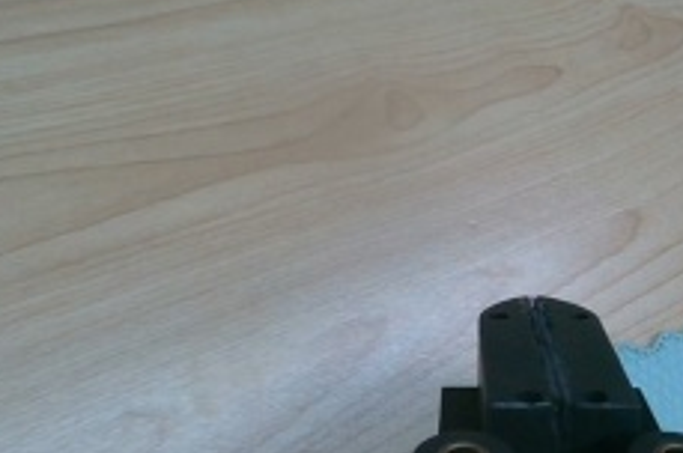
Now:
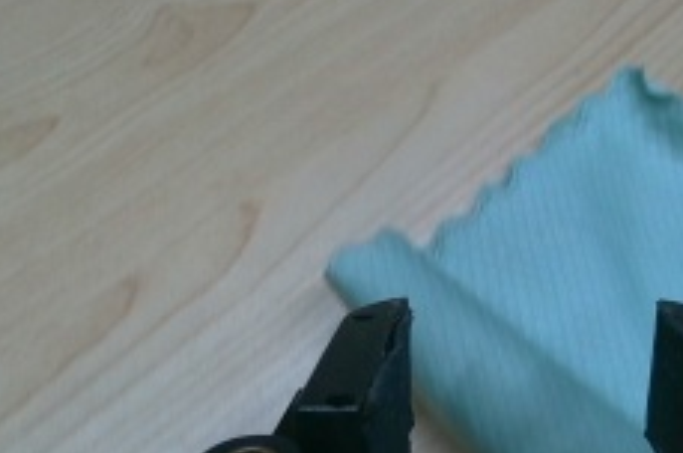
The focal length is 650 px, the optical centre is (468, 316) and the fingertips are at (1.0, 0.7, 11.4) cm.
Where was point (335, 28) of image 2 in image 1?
out of view
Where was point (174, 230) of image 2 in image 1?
[660, 184]
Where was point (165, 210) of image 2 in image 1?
[651, 166]
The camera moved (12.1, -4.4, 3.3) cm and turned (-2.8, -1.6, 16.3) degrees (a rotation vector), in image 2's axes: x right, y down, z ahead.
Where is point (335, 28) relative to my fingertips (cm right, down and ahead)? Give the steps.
Same point in image 1: out of view, so can't triangulate
Depth by eye ≈ 19.7 cm
Right of the camera = (x - centre x) × depth / focal length = (335 - 468) × 19.7 / 650 = -4.0 cm
Down from the camera = (y - centre y) × depth / focal length = (28 - 316) × 19.7 / 650 = -8.7 cm
Offset = (right, down, depth) - fingertips = (-4.0, -8.7, 19.7) - (1.0, 0.7, 11.4) = (-5.0, -9.4, 8.3) cm
Between the fingers? no
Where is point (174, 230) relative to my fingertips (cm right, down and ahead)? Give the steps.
Same point in image 1: (660, 184)
Lens distortion: small
With the camera's turn undone = (660, 184) rotated by (2.8, 1.6, -16.3) degrees = (632, 97)
Parallax in x = 632 - 174 = 458 px
Pixels from centre = 632 - 468 = 164 px
Depth = (focal length × move right - pixels from centre × move ahead) / parallax = (650 × 12.1 - 164 × 3.3) / 458 = (7865 - 541.2) / 458 = 7323.8 / 458 = 16.0 cm
Right of the camera = (x - centre x) × depth / focal length = (174 - 468) × 16.0 / 650 = -7.2 cm
Down from the camera = (y - centre y) × depth / focal length = (230 - 316) × 16.0 / 650 = -2.1 cm
Offset = (right, down, depth) - fingertips = (-7.2, -2.1, 16.0) - (1.0, 0.7, 11.4) = (-8.2, -2.8, 4.6) cm
Between the fingers? no
